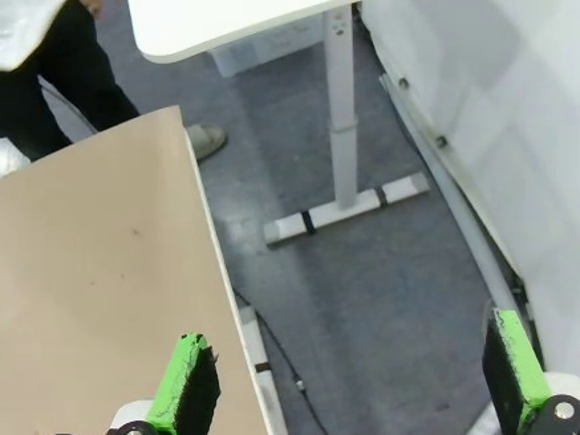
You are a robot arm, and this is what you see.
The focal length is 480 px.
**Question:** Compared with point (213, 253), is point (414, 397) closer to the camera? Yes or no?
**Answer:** no

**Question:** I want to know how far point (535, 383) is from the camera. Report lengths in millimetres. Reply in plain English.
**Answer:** I'd say 89 mm.

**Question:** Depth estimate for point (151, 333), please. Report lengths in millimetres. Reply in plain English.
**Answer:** 408 mm, roughly.

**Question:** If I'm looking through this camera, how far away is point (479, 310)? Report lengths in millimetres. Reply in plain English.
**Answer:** Looks like 1179 mm.

